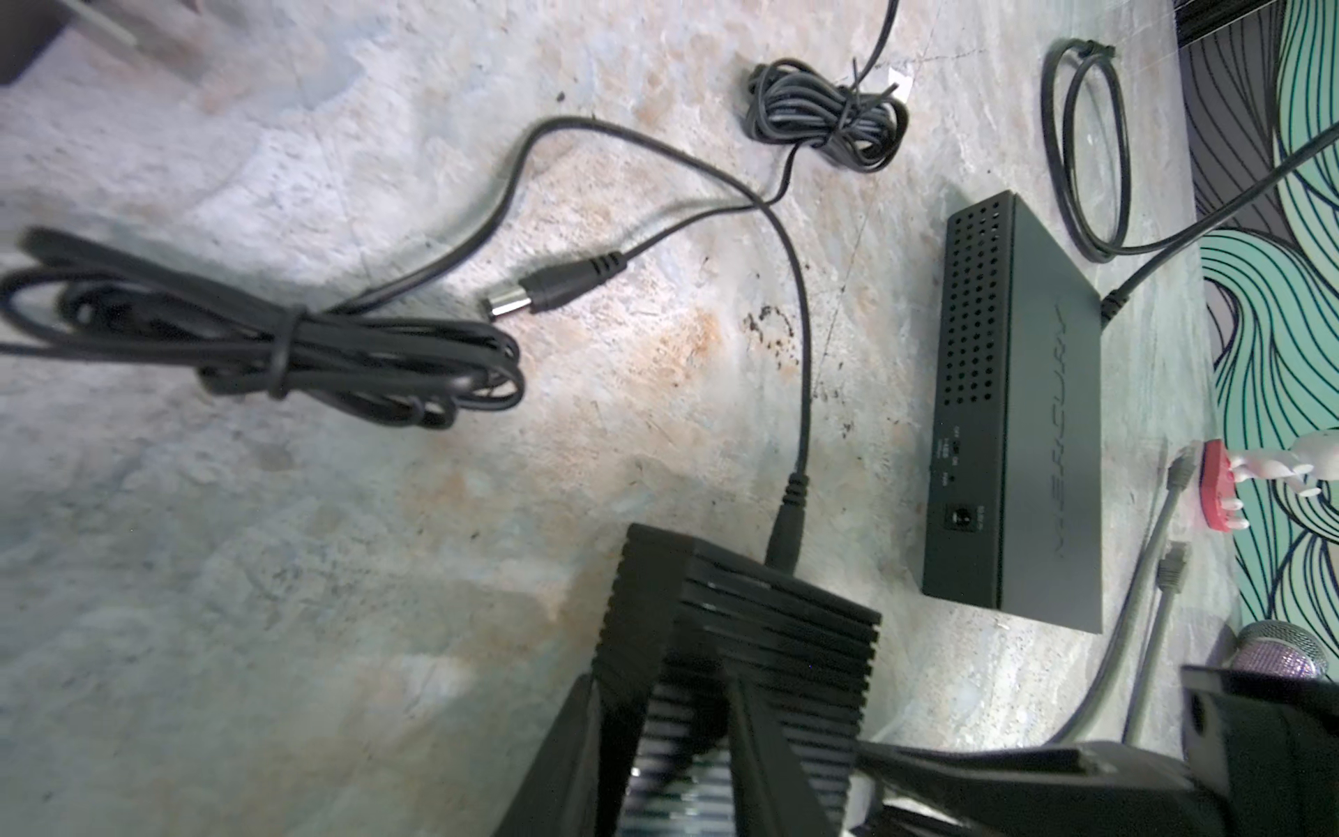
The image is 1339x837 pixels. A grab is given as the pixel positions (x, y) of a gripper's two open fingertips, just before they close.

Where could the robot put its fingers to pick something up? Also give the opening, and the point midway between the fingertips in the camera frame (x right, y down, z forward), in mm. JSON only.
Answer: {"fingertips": [[549, 216], [599, 351]], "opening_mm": 31, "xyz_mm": [-20, -32, 112]}

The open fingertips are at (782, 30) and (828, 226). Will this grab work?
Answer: Yes

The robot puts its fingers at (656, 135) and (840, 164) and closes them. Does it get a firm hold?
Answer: No

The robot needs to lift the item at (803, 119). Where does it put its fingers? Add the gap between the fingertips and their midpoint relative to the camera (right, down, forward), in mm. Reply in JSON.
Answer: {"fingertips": [[785, 54], [829, 198]], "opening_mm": 45, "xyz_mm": [49, -94, 156]}

